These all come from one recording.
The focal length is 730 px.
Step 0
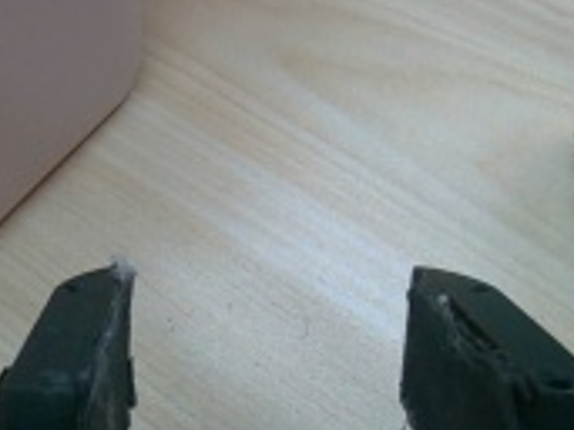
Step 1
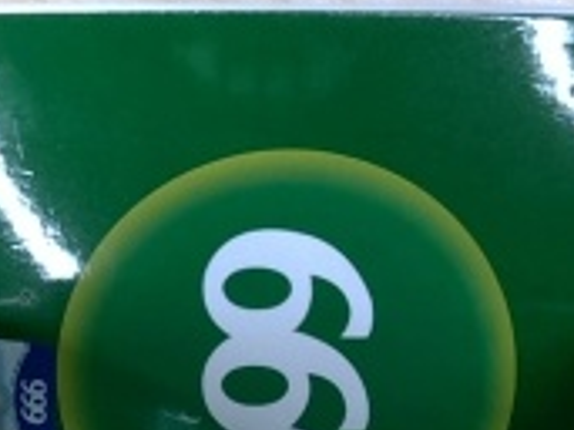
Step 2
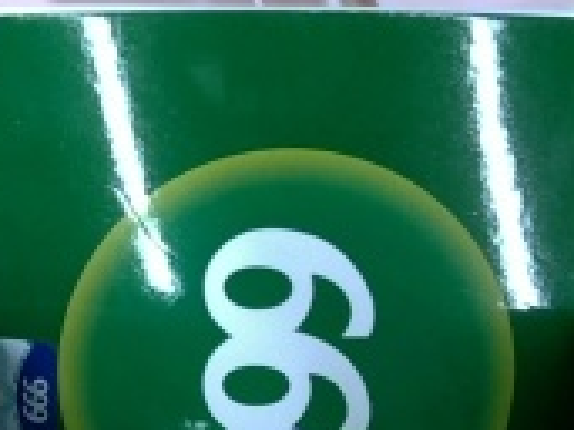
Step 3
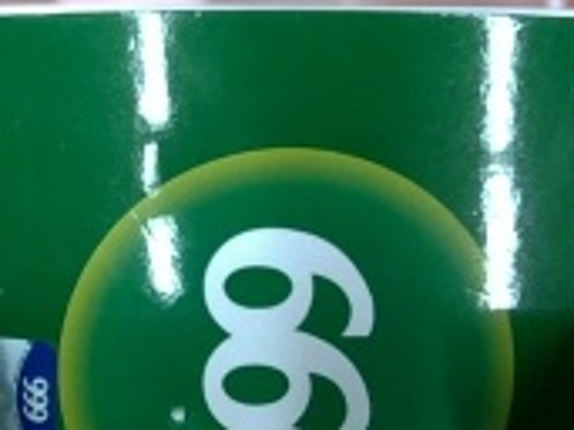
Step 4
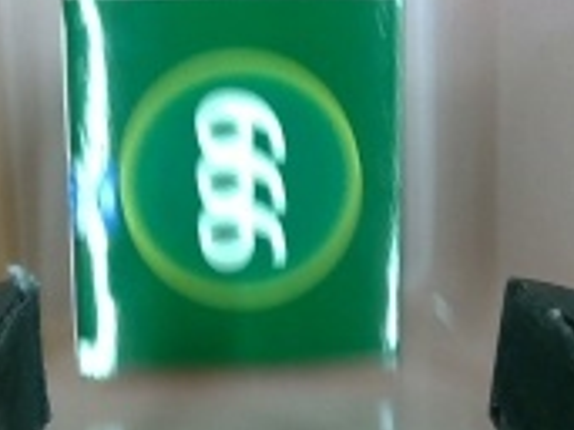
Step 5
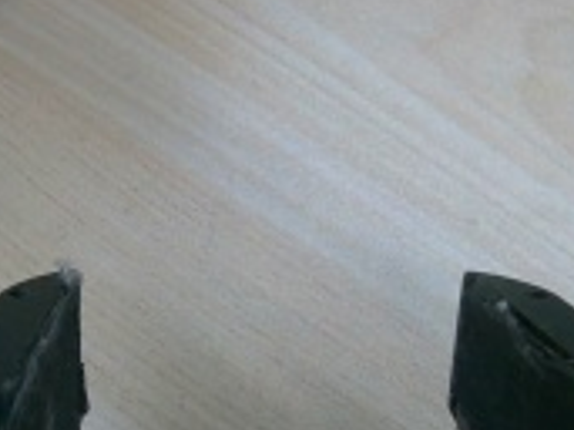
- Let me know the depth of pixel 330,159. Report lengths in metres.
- about 0.148 m
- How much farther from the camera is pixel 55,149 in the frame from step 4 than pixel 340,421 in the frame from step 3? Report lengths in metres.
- 0.146 m
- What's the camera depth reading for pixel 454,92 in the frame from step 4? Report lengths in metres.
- about 0.248 m
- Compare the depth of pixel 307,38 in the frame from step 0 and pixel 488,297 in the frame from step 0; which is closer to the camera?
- pixel 488,297 in the frame from step 0
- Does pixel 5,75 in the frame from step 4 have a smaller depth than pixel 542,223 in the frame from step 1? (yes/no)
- no
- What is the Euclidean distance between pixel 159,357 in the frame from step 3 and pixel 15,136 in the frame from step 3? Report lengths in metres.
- about 0.030 m
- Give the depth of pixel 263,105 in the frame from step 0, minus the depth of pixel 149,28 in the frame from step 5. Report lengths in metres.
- 0.033 m
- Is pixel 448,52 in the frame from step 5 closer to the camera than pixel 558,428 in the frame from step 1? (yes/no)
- no
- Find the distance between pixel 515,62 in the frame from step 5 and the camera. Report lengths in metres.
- about 0.159 m
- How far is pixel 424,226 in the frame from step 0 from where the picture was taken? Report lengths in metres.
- about 0.174 m
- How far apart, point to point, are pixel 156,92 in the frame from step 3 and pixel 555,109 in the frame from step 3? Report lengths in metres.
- about 0.044 m
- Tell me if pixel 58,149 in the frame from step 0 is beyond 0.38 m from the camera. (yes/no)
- no
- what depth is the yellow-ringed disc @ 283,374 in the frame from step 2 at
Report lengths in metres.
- about 0.084 m
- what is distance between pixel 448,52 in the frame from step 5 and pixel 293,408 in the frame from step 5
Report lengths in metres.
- about 0.081 m
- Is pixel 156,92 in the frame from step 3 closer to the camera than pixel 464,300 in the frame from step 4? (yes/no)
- yes
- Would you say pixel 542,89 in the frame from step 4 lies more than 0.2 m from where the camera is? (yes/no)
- yes
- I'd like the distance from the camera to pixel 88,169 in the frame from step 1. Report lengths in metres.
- about 0.073 m
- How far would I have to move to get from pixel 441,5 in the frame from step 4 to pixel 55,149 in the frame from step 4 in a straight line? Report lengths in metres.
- about 0.132 m
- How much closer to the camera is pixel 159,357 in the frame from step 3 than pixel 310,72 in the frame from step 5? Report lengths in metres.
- 0.074 m
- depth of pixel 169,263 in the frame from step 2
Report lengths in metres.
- about 0.082 m
